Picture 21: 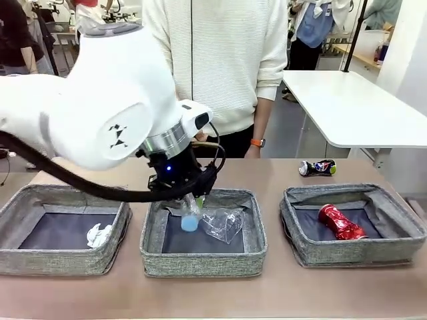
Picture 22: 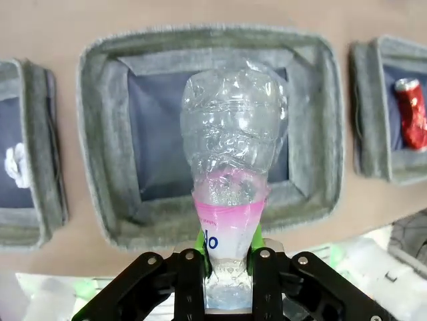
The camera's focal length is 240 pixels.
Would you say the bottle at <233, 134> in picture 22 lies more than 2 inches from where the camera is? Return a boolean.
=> True
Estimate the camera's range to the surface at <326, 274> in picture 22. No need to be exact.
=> 3 inches.
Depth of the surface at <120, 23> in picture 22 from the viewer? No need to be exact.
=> 10 inches.
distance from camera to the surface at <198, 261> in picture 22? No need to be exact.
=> 4 inches.
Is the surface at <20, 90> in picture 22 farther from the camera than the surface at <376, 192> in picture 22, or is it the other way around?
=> The surface at <376, 192> in picture 22.
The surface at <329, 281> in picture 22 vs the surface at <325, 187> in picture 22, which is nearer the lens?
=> The surface at <329, 281> in picture 22.
